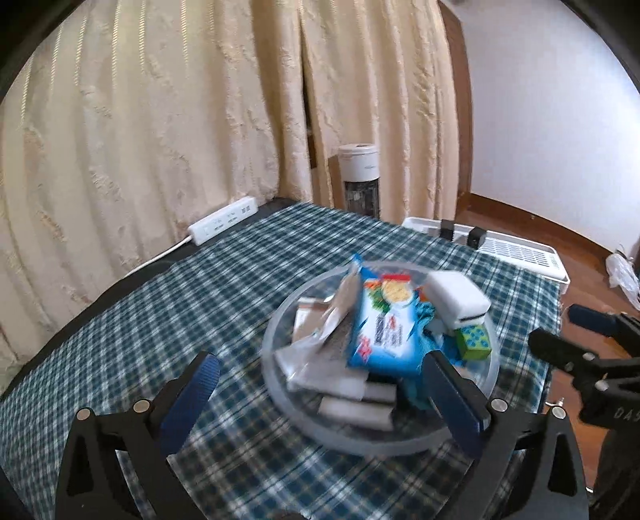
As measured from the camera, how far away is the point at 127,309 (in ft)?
1.182

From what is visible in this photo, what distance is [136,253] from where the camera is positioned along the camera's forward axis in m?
0.443

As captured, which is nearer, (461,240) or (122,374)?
(122,374)

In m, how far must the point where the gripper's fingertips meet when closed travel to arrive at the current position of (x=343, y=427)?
0.081

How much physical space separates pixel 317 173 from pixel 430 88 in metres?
0.714

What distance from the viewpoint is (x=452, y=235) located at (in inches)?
24.25

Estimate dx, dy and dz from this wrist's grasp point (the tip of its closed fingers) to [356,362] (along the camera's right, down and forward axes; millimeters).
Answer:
(22, 16, 19)

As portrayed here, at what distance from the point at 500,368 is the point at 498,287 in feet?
0.437

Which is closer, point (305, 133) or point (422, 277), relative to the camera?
point (422, 277)

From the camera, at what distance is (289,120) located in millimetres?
509

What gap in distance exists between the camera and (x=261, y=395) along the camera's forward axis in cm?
21.8

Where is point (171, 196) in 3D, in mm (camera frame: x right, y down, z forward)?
(-340, -192, 457)

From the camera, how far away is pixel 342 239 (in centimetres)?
43.2

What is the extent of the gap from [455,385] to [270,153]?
2.153 ft

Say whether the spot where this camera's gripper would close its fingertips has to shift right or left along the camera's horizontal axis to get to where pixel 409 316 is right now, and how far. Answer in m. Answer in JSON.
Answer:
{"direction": "right", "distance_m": 0.065}

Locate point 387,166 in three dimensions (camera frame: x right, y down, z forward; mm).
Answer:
(259, -453, 875)

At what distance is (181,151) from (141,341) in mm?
401

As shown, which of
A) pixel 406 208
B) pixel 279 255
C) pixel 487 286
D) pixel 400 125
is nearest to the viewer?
pixel 487 286

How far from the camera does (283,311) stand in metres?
0.262

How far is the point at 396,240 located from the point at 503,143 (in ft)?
7.695

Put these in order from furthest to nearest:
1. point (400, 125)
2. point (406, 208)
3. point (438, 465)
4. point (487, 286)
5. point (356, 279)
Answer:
point (406, 208)
point (400, 125)
point (487, 286)
point (356, 279)
point (438, 465)

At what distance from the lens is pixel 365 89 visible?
1.893 feet

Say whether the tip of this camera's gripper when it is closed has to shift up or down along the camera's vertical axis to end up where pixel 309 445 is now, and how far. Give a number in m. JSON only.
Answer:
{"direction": "down", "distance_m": 0.103}

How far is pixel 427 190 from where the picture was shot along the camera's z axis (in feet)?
3.434

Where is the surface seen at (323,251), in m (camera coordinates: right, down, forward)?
(0.002, -0.051, 0.410)

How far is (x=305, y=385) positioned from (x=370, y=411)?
5.8 centimetres

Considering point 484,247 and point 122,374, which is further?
point 484,247
